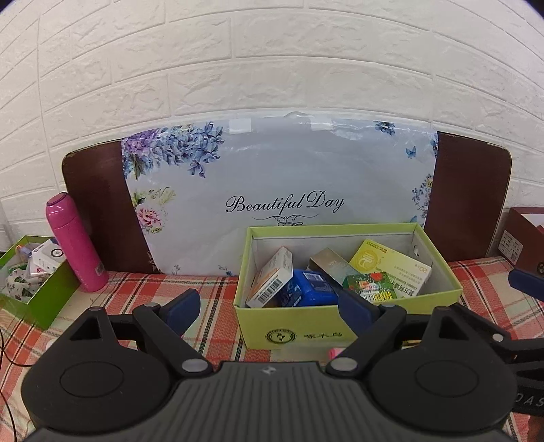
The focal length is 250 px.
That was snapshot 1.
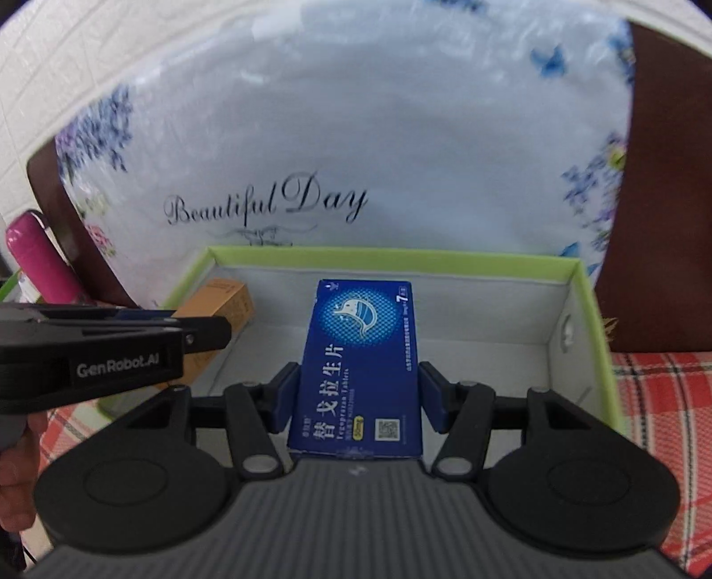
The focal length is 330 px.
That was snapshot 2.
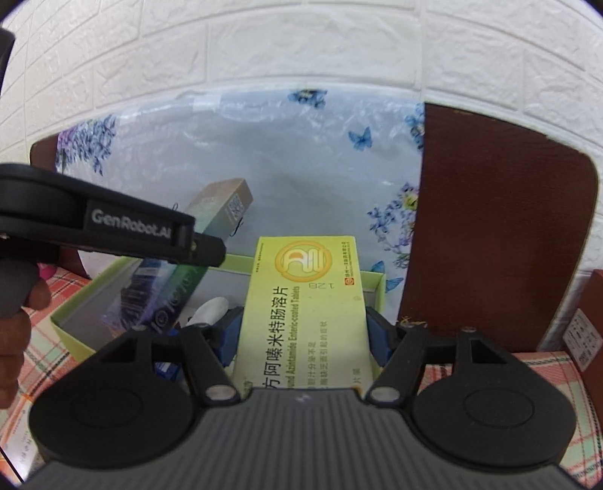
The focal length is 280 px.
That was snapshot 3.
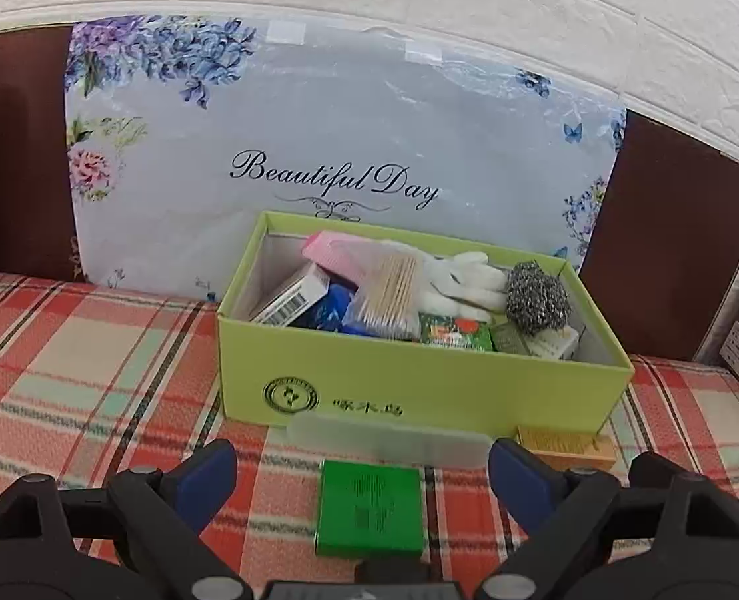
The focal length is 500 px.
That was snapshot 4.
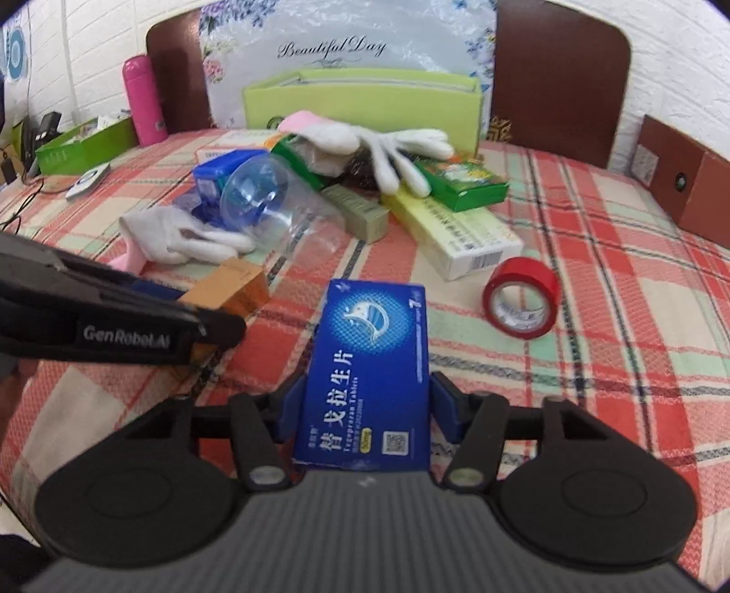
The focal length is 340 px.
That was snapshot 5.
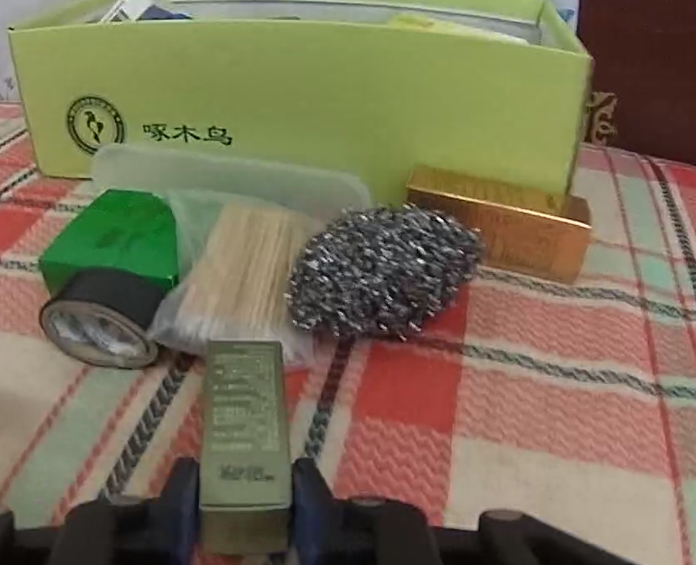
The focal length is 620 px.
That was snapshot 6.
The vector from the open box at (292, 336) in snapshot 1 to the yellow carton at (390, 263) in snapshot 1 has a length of 17.3 centimeters.
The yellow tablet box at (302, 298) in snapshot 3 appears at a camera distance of 13.7 centimeters.
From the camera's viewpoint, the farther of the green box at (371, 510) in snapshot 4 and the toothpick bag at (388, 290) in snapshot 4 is the toothpick bag.
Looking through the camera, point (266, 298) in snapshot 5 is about 20.9 centimeters away.
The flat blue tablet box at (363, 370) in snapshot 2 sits 13.1 centimeters from the camera.
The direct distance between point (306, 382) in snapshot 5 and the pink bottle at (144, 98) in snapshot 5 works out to 66.4 centimeters.
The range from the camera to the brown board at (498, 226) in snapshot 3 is 20.6 centimeters.
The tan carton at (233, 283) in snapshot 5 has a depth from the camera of 18.9 centimeters.
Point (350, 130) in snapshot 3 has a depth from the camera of 20.6 centimeters.
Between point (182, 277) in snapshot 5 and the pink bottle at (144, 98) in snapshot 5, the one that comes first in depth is point (182, 277) in snapshot 5.
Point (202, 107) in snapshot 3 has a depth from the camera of 22.3 centimeters.
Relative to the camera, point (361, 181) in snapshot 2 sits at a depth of 18.5 centimeters.
